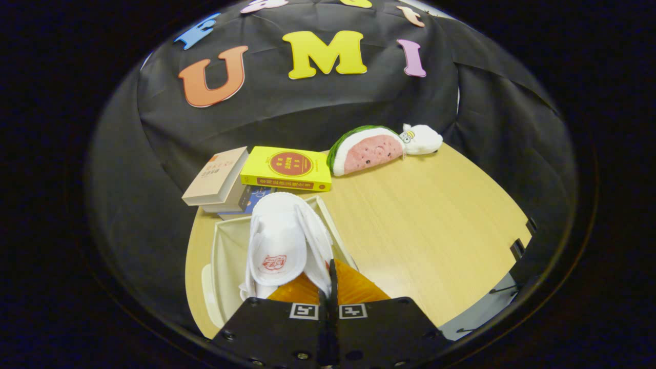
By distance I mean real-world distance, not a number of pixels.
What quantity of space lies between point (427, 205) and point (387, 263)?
0.766 ft

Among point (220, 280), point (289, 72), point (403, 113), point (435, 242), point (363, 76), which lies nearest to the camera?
point (220, 280)

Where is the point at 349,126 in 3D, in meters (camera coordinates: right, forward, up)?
(0.078, 0.738, 0.332)

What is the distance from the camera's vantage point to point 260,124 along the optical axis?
0.60 meters

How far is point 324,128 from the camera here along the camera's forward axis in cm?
70.7

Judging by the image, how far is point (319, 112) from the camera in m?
0.65

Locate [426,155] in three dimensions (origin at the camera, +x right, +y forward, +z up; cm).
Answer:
(40.5, 62.3, 15.9)

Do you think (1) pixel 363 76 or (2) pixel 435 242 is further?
(1) pixel 363 76

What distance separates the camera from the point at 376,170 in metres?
0.57

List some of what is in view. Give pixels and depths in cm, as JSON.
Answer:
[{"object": "open box", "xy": [225, 256], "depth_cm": 21.4}]

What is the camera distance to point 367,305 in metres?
0.06

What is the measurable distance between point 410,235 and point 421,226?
4.6cm

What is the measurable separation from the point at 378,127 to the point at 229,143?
0.62 meters

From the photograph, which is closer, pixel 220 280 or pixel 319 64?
pixel 220 280

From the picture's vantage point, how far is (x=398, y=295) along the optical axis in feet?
0.76

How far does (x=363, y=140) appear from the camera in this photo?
489mm

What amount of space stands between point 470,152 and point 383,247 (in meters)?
1.10

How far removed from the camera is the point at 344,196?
47.8cm
